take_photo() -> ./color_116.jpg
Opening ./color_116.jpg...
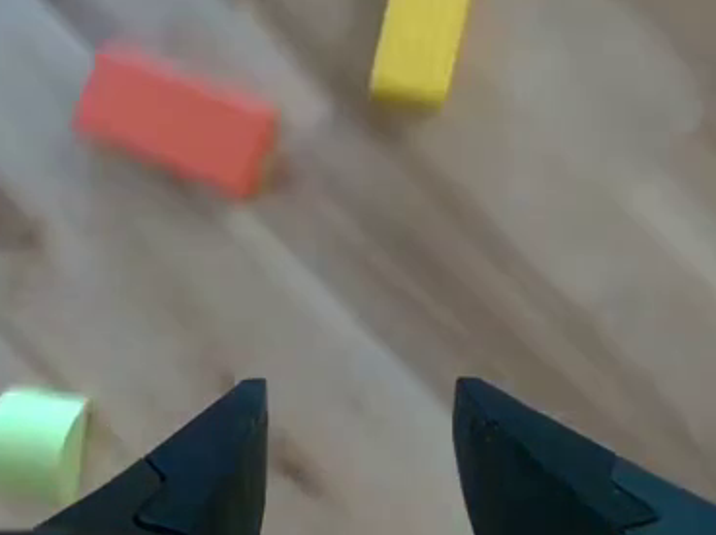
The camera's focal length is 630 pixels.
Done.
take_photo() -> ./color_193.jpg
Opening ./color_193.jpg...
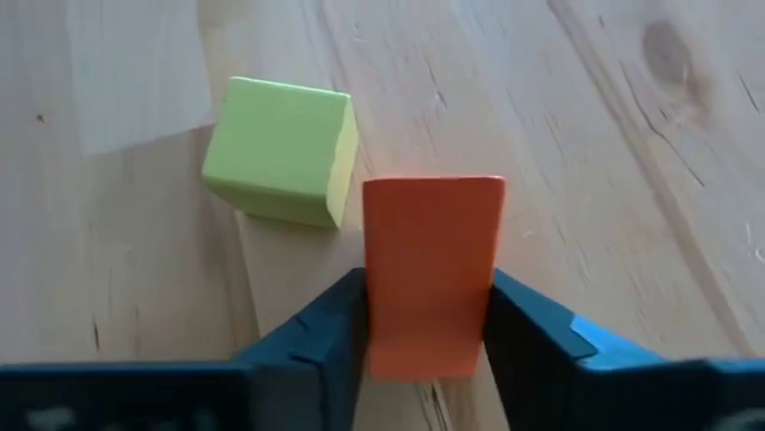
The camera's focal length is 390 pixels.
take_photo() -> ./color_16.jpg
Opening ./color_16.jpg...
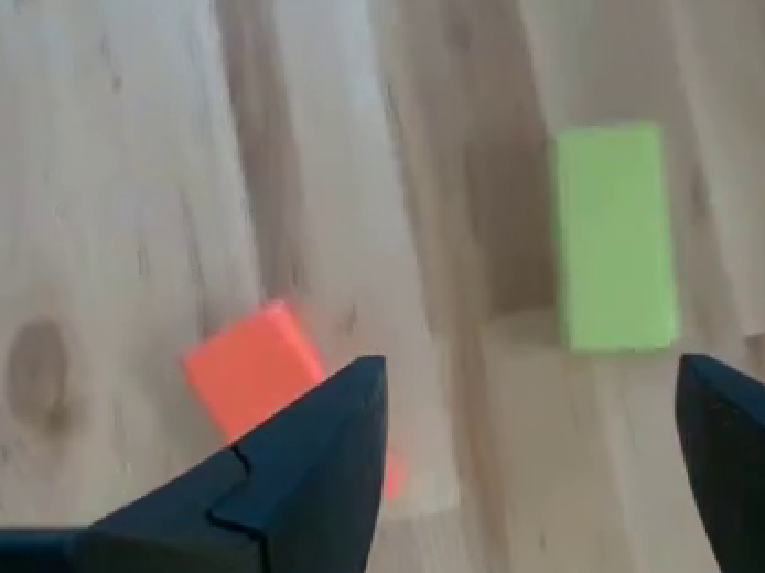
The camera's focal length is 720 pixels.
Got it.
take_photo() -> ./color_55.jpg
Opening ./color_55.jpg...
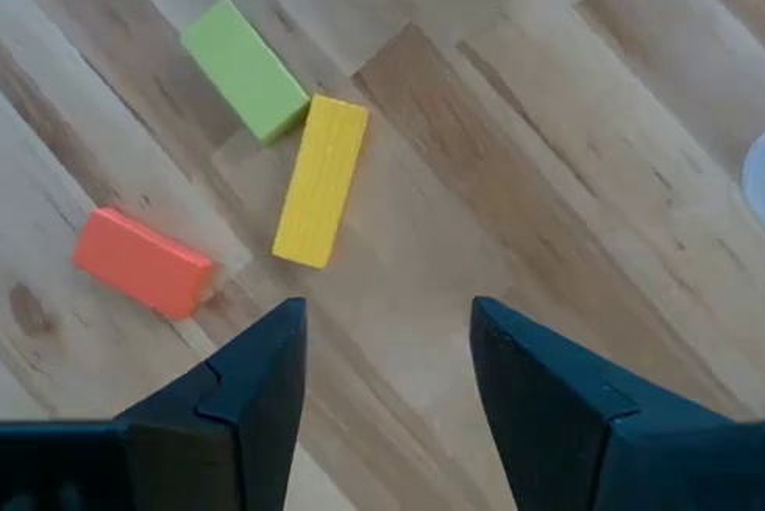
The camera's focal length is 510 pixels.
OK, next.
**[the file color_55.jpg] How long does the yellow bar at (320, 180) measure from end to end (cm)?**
7.3 cm end to end.

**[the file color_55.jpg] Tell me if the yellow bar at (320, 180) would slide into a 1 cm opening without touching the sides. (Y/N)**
N

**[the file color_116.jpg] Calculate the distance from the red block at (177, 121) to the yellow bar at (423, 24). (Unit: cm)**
Estimated: 8.3 cm.

